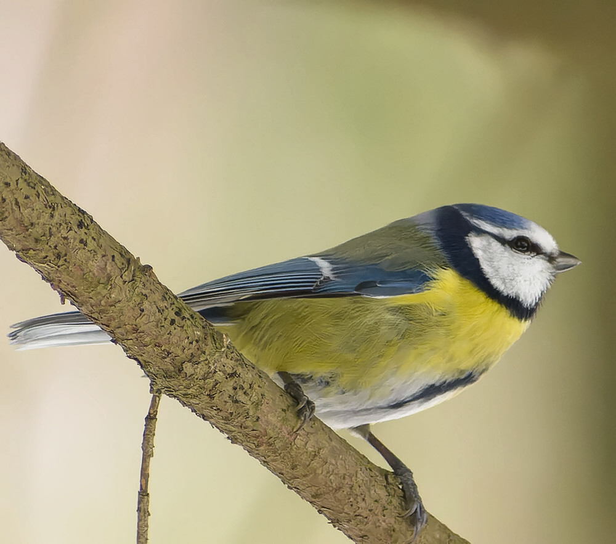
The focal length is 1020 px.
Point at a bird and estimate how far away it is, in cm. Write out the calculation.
Location: (375, 315)
Opposite edges: (17, 345), (578, 263)
Size in the image = √((578 − 17)² + (345 − 263)²) = 567 px
Physical size ≈ 11.5 cm
Distance = focal length × physical size / size in the image = 1020 × 11.5 / 567 = 20.7 cm
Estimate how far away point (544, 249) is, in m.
0.223
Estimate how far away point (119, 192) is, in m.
0.272
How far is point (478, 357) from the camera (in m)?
0.206
